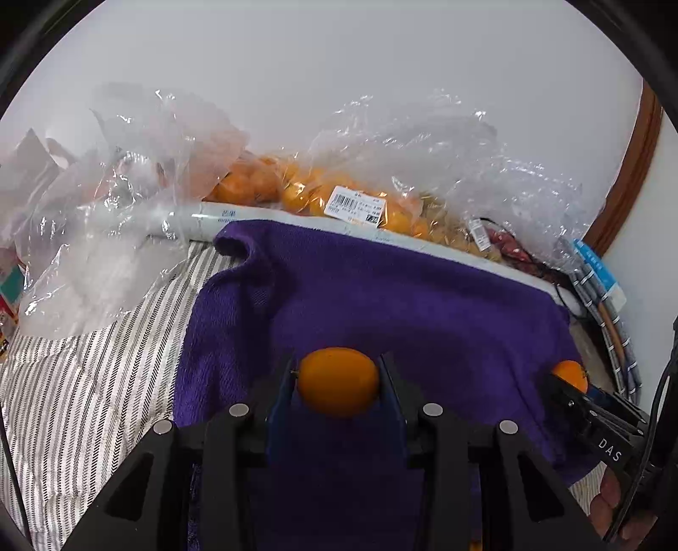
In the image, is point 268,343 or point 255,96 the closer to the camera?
point 268,343

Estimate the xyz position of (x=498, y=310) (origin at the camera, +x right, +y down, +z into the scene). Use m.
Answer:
(0.168, 0.017, 0.227)

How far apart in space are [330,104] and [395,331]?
27.1 cm

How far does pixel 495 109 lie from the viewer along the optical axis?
25.3cm

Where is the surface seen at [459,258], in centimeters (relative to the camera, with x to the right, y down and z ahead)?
(11.8, -3.3, 22.4)

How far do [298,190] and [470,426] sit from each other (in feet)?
0.849

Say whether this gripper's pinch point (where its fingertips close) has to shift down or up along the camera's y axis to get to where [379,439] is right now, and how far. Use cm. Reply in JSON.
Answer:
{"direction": "down", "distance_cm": 4.9}

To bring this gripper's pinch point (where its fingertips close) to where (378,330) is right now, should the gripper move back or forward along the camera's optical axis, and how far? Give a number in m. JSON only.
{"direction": "forward", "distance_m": 0.054}

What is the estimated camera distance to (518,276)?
0.241 m

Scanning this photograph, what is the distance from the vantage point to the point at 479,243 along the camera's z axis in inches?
10.39

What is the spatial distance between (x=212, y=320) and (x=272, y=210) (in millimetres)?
119

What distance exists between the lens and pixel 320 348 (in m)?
0.166

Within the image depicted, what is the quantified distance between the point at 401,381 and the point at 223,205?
19.0 cm

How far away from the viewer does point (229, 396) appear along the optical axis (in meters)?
0.107

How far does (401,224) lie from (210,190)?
0.600 feet

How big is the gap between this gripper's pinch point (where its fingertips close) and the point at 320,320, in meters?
0.053

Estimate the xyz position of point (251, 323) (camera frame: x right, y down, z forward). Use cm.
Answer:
(-4.7, 1.7, 14.4)

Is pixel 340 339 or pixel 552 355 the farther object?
pixel 552 355

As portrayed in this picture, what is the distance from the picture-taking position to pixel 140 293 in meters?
0.161

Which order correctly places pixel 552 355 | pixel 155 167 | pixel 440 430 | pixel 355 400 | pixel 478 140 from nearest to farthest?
pixel 440 430 < pixel 355 400 < pixel 155 167 < pixel 552 355 < pixel 478 140

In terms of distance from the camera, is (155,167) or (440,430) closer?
(440,430)

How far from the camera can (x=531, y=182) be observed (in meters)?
0.281

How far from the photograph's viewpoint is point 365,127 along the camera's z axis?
0.270 metres

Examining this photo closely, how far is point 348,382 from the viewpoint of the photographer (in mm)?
103

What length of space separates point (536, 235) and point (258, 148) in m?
0.398

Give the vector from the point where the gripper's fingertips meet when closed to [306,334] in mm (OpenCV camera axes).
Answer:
(-18, -8, 40)

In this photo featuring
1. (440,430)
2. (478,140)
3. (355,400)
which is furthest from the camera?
(478,140)
